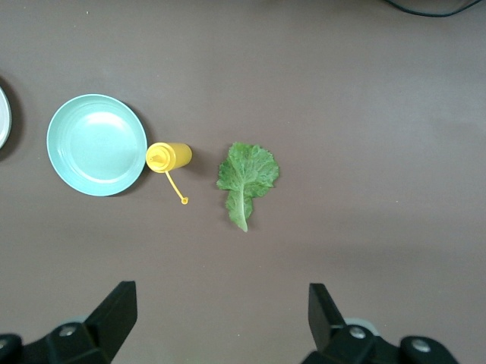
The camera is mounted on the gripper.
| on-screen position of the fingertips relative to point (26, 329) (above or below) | above |
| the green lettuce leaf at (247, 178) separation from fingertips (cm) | 42.4 |
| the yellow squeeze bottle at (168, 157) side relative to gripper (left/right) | left |
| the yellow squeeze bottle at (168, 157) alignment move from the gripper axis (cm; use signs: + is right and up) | -10.2, 6.6 |
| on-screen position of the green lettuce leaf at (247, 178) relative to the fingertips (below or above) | above |
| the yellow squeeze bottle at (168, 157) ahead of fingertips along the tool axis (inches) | 11.6 |
